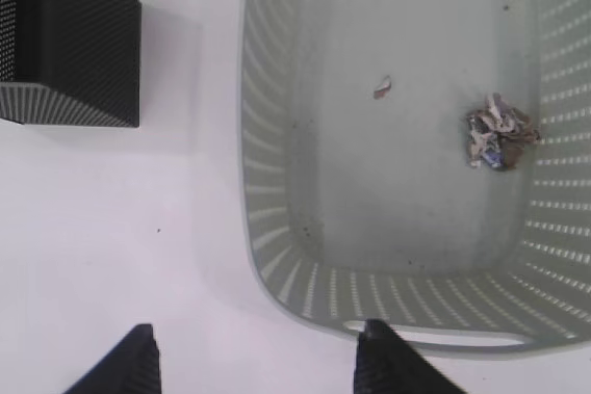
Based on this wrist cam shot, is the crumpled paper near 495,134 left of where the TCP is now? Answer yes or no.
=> no
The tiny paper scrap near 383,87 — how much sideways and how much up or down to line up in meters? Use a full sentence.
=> To point right at the tiny paper scrap near 383,87, I need to shift 0.073m to the right and 0.028m up.
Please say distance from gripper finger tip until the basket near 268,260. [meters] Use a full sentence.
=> Right now, the basket near 268,260 is 0.095m from the gripper tips.
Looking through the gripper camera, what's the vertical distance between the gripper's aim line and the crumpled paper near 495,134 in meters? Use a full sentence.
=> In the eye-in-hand camera, the up/down gap between the gripper's aim and the crumpled paper near 495,134 is 0.011m up.
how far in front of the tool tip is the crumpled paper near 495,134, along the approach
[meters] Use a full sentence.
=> Along where the gripper points, the separation between its tips and the crumpled paper near 495,134 is 0.146m.
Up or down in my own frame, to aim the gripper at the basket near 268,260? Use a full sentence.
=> To aim directly at the basket near 268,260, the end effector must shift, in its own frame, down.
